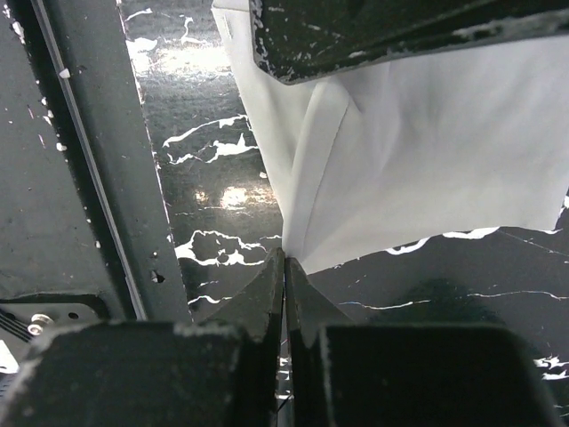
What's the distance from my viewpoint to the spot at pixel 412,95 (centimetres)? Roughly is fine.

15

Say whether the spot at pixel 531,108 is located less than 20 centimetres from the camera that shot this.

Yes

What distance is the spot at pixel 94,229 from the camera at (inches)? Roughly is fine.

8

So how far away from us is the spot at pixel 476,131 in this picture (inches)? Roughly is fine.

6

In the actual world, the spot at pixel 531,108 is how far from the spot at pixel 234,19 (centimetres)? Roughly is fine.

13

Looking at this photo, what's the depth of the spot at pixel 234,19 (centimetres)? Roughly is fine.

14

